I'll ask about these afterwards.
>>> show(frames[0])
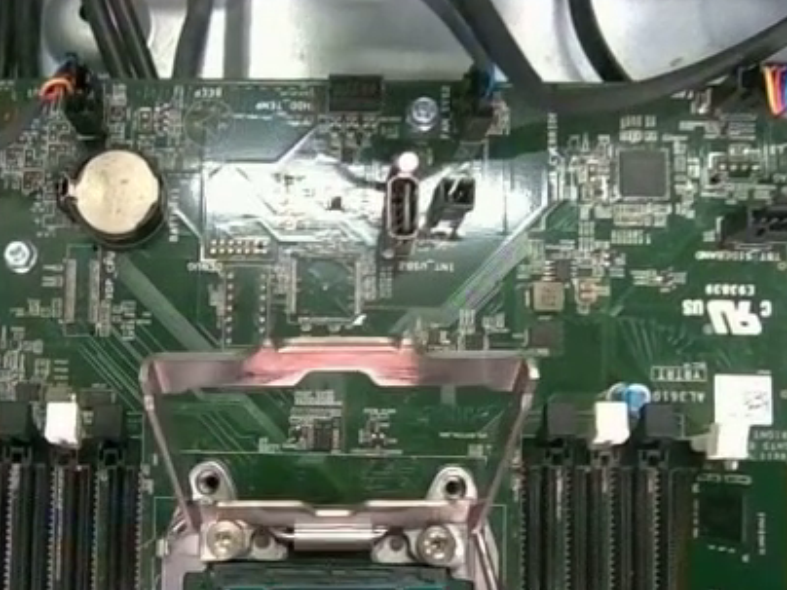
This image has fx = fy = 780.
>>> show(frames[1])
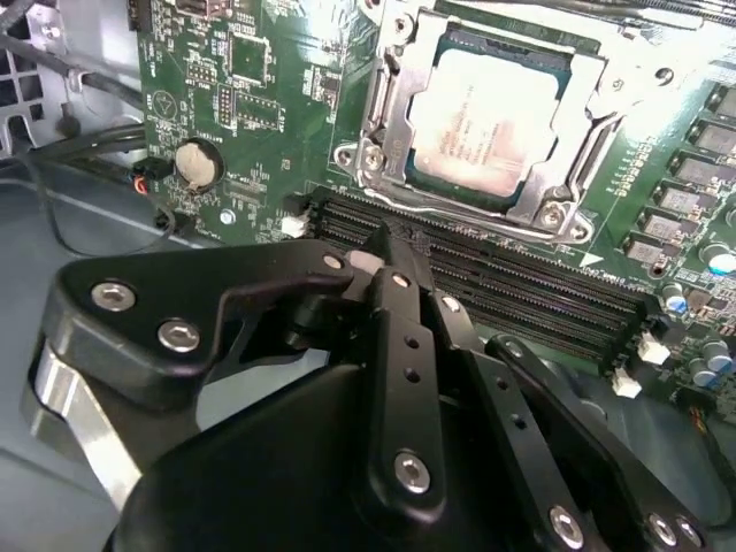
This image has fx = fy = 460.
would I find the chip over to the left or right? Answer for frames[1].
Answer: right
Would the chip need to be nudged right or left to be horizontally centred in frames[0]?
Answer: left
